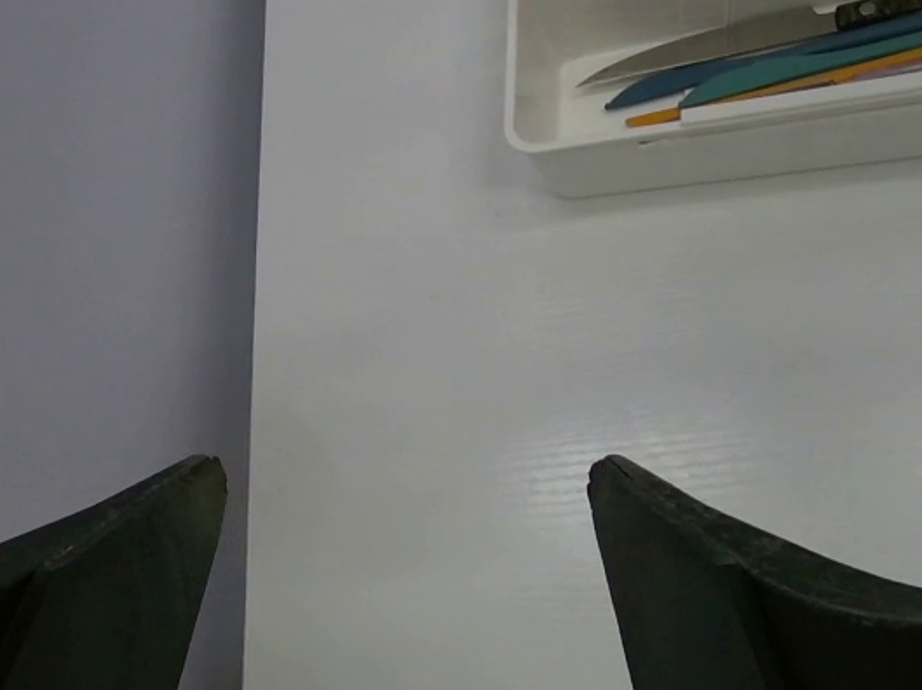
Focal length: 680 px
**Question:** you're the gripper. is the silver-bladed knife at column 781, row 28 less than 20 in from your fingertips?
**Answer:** Yes.

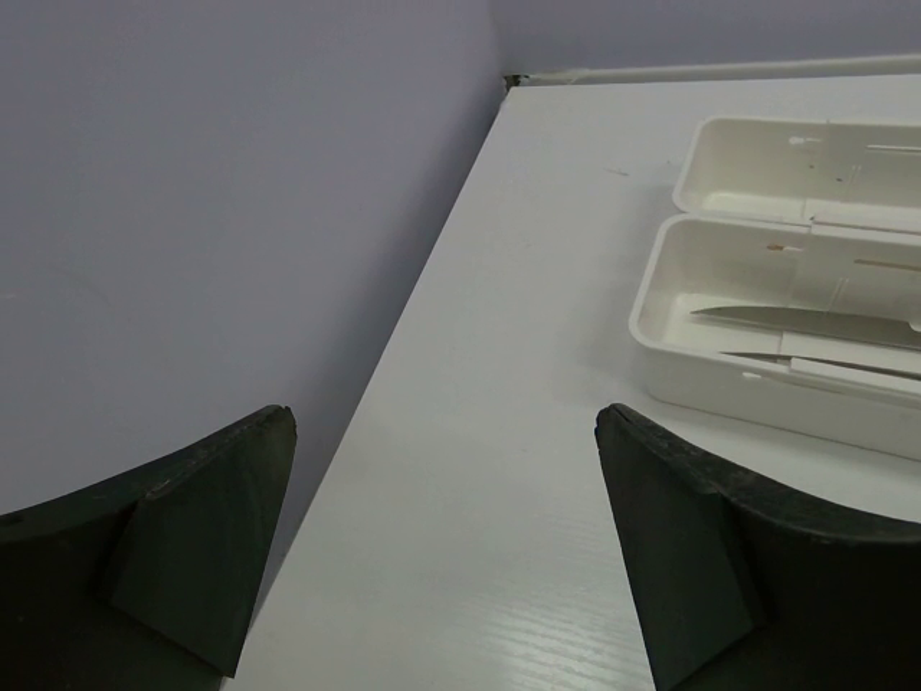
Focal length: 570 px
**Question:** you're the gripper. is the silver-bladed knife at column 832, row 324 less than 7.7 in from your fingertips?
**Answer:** No.

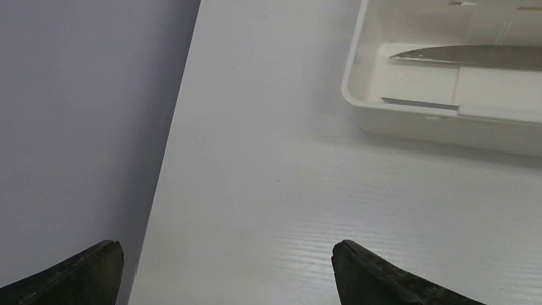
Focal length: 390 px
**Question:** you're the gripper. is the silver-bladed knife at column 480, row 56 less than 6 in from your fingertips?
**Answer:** No.

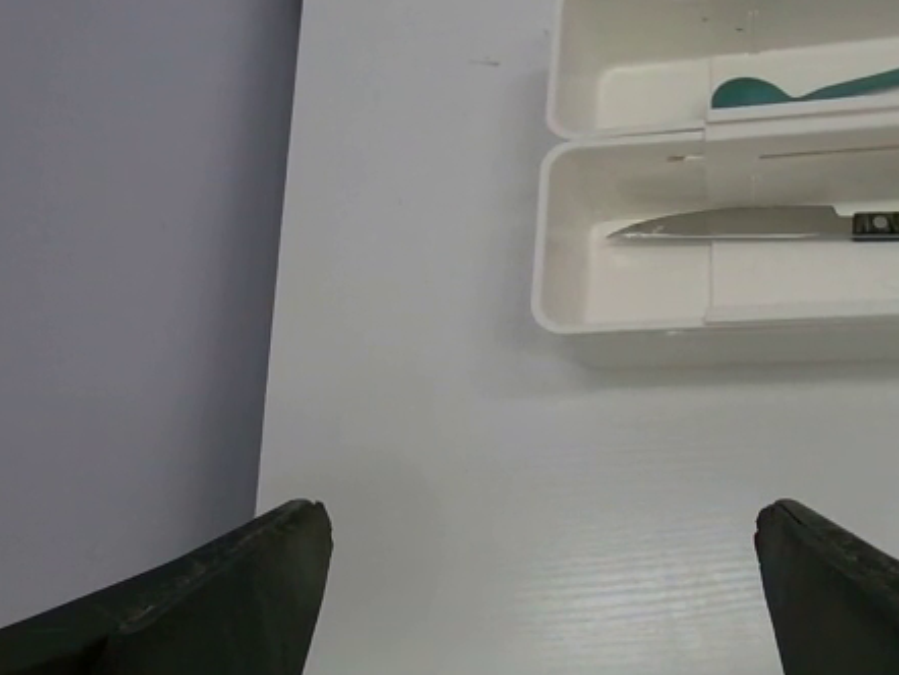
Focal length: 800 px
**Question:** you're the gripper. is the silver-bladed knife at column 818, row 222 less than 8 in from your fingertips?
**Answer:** No.

